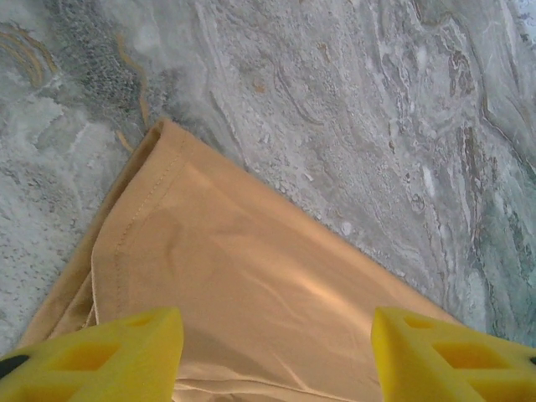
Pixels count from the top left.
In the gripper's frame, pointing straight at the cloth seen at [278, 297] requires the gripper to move down.
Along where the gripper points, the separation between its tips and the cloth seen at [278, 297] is 10 cm.
